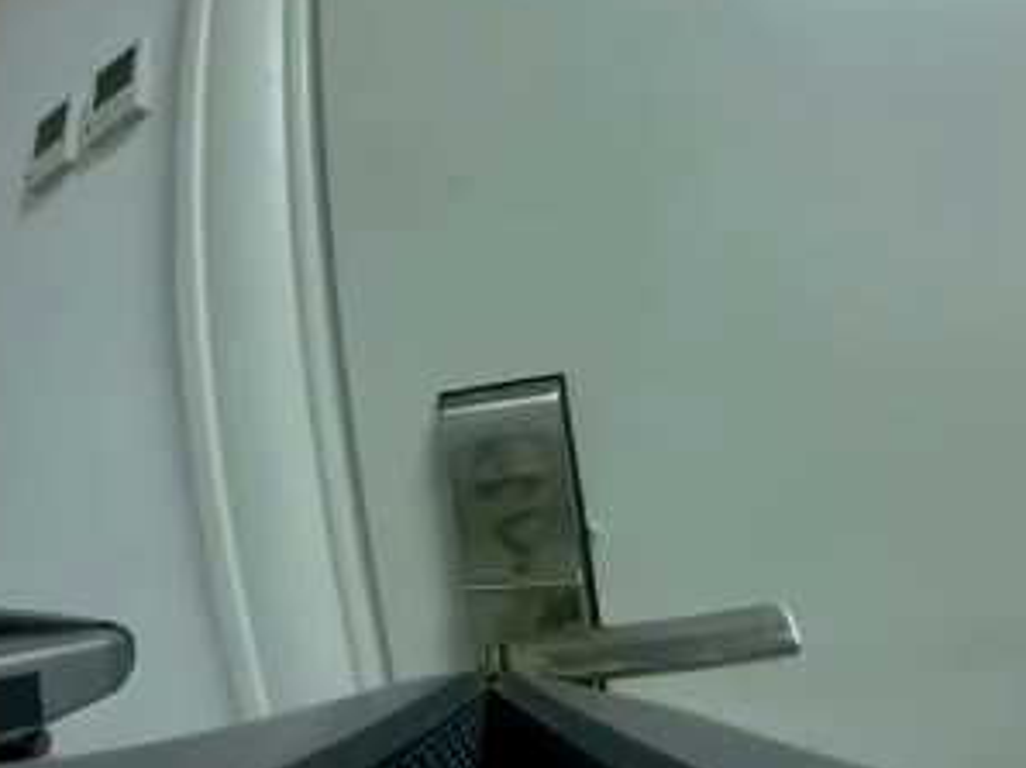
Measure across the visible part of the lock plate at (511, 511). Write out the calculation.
Actual span ~ 6.8 cm
Opposite edges: (451, 531), (584, 511)
Span in the image = sqrt((584 - 451)**2 + (531 - 511)**2) = 134 px
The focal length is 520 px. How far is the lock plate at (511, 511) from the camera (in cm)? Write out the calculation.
Depth = focal length * actual span / span in the image = 520 * 6.8 / 134 = 26.4 cm
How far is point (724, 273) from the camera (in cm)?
23.1
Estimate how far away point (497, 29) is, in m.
0.255
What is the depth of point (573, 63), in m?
0.245
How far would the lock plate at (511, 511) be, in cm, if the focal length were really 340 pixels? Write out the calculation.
Depth = focal length * actual span / span in the image = 340 * 6.8 / 134 = 17.3 cm
